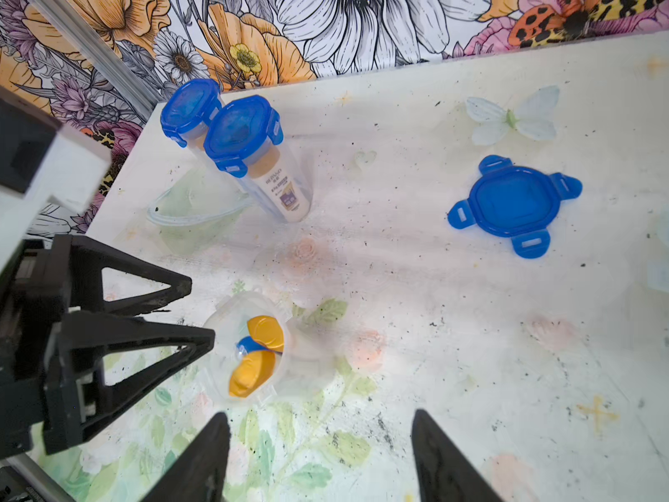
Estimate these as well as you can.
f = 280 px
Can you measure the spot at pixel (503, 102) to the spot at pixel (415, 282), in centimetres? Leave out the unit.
25.9

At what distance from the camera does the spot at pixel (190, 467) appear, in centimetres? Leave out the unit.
6.6

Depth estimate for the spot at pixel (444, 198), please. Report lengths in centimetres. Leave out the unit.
36.2

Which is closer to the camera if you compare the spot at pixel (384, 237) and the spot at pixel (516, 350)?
spot at pixel (516, 350)

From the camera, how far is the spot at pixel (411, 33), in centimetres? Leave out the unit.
46.5

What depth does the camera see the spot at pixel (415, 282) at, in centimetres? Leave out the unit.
33.2

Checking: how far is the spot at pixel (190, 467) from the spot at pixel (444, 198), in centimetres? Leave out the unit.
36.0

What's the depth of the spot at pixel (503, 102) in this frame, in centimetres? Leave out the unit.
39.3

